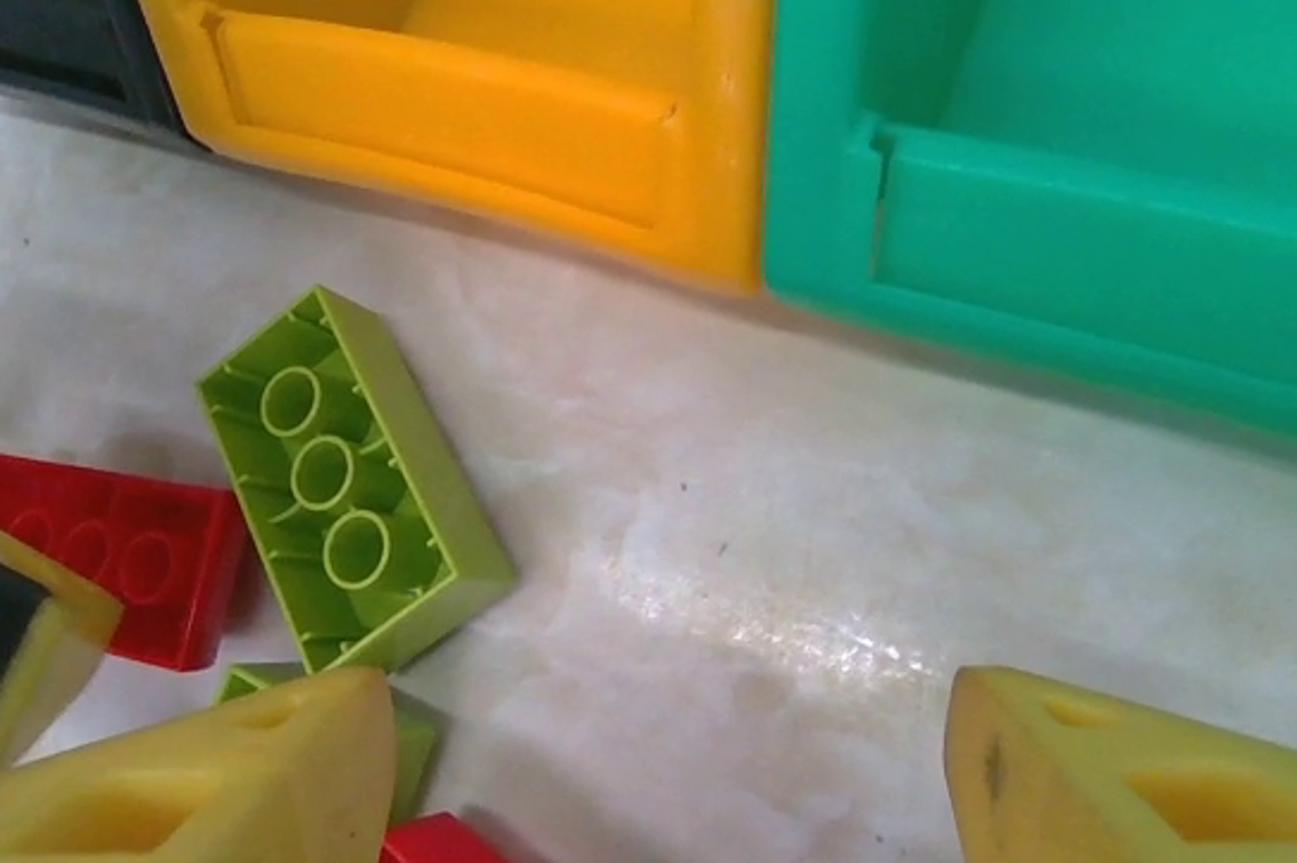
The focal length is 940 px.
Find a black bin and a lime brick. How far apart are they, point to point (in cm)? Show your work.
Black bin: at (22, 17), depth: about 19.5 cm
Lime brick: at (344, 482), depth: about 16.0 cm
Gap in the image plane: about 12.3 cm
Depth gap = 19.5 - 16.0 = 3.5 cm
Straight-line distance = sqrt(gap in the image plane^2 + depth gap^2) = sqrt(12.3^2 + 3.5^2) = 12.8 cm
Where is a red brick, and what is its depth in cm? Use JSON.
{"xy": [118, 554], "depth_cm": 17.4}
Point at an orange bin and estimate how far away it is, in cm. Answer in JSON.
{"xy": [451, 113], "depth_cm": 14.9}
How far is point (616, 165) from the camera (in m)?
0.14
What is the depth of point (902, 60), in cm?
12.4
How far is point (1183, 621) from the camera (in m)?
0.13
